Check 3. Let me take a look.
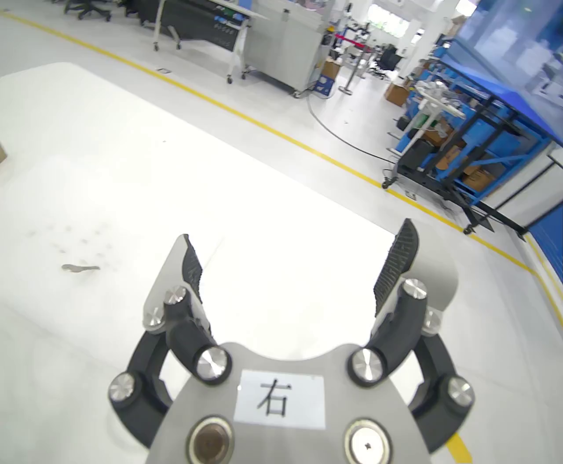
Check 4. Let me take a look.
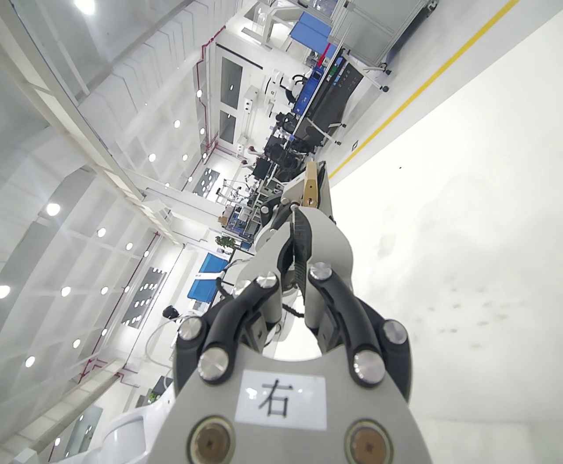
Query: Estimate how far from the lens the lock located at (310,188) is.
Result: 17.9 cm or so.
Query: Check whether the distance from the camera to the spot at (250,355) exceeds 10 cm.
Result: No.
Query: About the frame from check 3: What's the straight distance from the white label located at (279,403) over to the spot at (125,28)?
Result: Around 429.3 cm, point to point.
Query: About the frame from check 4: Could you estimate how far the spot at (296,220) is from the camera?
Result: I'd estimate 12.2 cm.
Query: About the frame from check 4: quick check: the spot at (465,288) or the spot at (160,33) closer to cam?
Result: Going with the spot at (465,288).
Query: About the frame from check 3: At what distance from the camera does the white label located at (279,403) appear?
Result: Its depth is about 4.8 cm.
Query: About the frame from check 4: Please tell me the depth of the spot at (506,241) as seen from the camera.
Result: Roughly 17.0 cm from the viewpoint.
